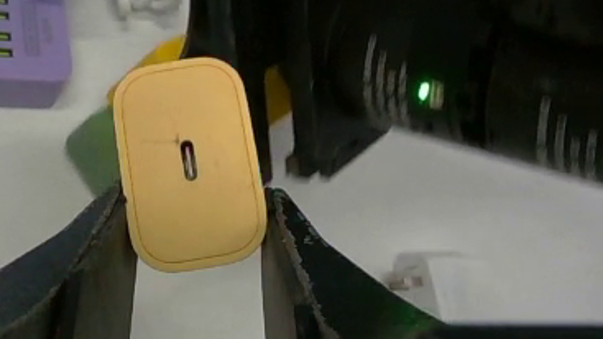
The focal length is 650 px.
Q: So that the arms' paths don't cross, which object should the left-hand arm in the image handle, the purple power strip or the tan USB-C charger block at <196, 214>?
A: the purple power strip
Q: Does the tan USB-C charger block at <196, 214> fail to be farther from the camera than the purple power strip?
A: yes
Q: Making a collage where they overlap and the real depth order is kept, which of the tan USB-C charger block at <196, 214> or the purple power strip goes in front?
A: the tan USB-C charger block
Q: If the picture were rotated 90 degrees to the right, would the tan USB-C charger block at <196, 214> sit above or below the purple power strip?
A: below
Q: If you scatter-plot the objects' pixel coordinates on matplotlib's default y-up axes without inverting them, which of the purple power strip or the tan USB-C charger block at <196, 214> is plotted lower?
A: the purple power strip
